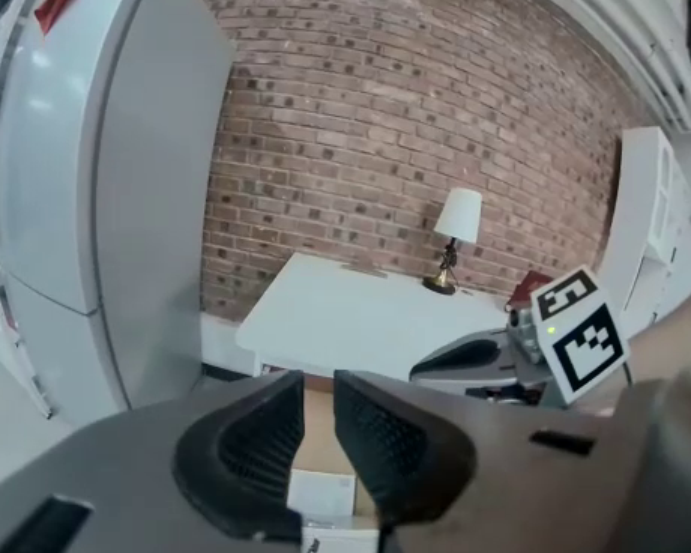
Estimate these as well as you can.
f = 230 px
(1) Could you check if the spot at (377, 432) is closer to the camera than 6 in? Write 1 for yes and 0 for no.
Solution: 1
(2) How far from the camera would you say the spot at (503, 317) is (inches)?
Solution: 29.8
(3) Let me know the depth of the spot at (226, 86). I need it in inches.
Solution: 25.2
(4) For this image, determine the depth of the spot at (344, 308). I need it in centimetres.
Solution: 55.4
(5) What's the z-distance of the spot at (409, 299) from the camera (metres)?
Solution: 0.709
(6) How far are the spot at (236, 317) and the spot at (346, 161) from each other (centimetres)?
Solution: 83.8
